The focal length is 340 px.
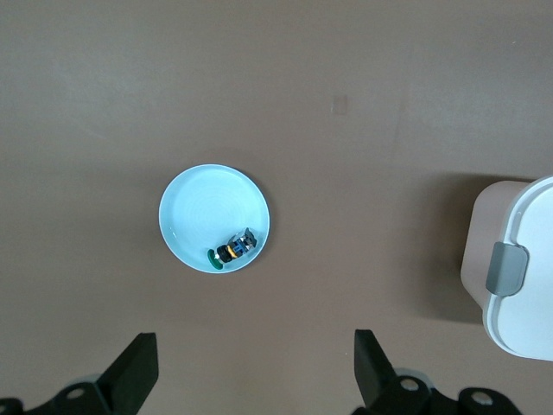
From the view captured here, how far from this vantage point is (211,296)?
1.958ft

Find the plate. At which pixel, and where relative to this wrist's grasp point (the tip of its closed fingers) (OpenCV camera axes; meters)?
(204,212), offset (-0.116, -0.060, 0.399)

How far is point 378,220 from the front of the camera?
0.548 metres

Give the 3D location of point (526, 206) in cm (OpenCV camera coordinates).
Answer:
(28.3, -0.6, 38.0)

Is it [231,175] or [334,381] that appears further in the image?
[334,381]

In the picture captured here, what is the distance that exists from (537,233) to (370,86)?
0.294 metres

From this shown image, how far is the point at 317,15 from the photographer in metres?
0.491

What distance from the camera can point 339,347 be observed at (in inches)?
23.62

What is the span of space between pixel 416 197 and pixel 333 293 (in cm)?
21.2

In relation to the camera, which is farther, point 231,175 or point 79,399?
point 231,175

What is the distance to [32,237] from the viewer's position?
59.6cm

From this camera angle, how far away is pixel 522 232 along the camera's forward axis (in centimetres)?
38.5

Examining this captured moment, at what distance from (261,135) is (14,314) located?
0.580m

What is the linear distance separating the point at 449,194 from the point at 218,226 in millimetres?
381

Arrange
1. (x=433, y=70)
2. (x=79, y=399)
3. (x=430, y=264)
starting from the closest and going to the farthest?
(x=79, y=399)
(x=433, y=70)
(x=430, y=264)

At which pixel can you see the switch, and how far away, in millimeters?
(232,251), 540 millimeters

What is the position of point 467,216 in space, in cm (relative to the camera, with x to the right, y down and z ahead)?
(30.4, 0.9, 53.6)

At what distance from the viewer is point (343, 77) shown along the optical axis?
1.660 ft

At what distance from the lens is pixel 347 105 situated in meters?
0.514
